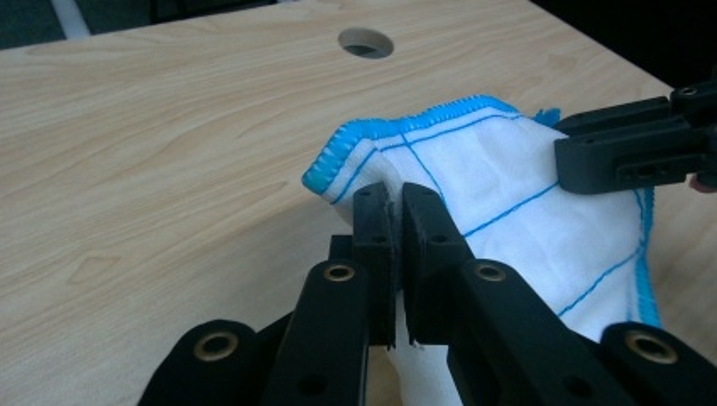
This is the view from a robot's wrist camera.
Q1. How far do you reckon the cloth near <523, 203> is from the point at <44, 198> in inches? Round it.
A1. 9 in

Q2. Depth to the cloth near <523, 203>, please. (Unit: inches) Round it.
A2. 5 in

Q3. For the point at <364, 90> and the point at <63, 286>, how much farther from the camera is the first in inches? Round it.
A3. 5 in

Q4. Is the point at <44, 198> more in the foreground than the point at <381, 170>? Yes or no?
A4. No

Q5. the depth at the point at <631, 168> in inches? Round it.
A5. 5 in

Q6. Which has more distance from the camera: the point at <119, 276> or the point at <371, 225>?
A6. The point at <119, 276>

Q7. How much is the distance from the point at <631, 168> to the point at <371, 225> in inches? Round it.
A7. 4 in

